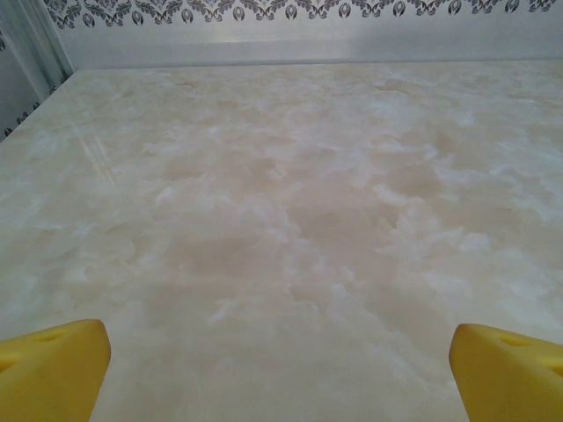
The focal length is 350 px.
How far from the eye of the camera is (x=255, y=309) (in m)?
0.18

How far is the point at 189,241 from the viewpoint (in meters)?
0.22

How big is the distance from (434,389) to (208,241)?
0.468 feet

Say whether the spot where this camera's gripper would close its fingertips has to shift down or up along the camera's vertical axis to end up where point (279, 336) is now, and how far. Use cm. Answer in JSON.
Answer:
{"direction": "down", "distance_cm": 2.6}

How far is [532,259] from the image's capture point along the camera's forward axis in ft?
0.64

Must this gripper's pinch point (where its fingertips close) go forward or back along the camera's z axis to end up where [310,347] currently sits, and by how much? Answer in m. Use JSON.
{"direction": "forward", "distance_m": 0.072}

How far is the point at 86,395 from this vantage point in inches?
3.35

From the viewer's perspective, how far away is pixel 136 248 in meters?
0.21

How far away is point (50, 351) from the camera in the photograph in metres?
0.07

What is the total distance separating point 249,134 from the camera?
29.7cm

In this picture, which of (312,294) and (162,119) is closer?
(312,294)

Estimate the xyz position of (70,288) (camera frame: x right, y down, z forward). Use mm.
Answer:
(-118, 43, 197)

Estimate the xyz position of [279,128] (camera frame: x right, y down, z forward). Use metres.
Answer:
(0.003, -0.074, 0.301)

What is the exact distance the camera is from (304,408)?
148 millimetres

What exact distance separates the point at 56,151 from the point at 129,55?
0.20 m

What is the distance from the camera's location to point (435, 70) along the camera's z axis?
1.192ft

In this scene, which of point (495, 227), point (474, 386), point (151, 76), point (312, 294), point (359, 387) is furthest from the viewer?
point (151, 76)

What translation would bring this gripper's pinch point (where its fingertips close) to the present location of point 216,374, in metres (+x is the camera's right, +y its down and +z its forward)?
(-0.028, 0.040, 0.066)

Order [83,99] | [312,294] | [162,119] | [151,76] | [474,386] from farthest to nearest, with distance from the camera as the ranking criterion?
[151,76]
[83,99]
[162,119]
[312,294]
[474,386]

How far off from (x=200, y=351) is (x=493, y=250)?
173mm

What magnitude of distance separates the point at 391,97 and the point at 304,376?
0.27 metres

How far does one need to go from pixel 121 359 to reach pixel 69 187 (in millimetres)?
154

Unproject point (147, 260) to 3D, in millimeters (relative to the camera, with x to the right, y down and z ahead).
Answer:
(-77, 28, 208)

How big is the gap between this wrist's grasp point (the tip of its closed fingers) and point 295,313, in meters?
0.09

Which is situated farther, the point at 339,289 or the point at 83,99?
the point at 83,99

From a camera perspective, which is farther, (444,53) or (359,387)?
(444,53)

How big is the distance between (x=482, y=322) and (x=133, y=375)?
171mm
